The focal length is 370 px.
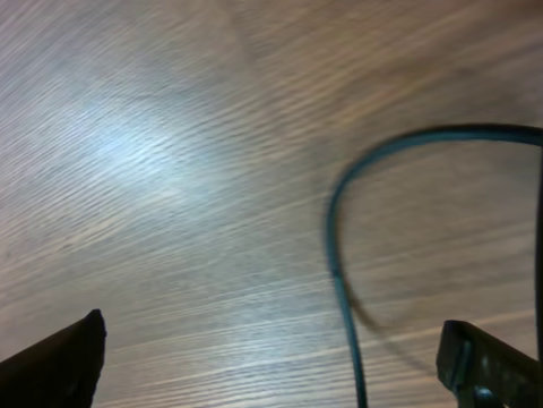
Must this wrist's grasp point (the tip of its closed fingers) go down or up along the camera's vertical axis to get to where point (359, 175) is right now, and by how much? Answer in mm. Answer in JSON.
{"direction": "up", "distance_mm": 49}

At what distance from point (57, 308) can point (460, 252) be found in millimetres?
291

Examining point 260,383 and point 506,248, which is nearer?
point 506,248

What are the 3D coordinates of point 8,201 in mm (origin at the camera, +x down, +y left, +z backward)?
(-2, 189, -265)

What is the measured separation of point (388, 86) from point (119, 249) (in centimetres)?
19.5

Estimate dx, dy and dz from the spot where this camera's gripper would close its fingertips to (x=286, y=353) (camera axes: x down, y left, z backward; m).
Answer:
(0.061, -0.009, -0.139)

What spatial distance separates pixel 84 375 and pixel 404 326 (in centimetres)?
16.8

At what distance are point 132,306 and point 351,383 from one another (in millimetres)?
158

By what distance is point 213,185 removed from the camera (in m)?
0.209

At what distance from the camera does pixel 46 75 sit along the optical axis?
0.218 meters

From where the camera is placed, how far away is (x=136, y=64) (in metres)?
0.198

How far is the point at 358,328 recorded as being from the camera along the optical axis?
21.2cm

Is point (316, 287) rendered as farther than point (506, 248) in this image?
Yes

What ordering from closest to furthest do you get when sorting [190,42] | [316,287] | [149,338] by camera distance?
1. [190,42]
2. [316,287]
3. [149,338]

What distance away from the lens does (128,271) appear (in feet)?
0.828

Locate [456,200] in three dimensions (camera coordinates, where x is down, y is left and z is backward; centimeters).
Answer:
(-0.2, -8.7, -17.1)

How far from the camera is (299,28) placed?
0.167 meters

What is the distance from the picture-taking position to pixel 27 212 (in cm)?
26.3

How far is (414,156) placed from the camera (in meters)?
0.170

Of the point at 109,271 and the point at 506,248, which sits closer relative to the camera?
the point at 506,248

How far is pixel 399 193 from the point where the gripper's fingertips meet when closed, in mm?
111

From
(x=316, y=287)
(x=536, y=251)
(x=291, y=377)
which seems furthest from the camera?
(x=291, y=377)

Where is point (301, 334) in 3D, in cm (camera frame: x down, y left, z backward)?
(8.1, -1.9, -22.6)

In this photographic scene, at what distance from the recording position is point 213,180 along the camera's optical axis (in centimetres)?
20.8

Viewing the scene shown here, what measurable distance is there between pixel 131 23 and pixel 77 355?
6.69 inches

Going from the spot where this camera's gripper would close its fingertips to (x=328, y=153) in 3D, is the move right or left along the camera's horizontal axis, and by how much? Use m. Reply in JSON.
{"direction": "right", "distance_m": 0.027}

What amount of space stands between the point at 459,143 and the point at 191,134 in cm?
13.5
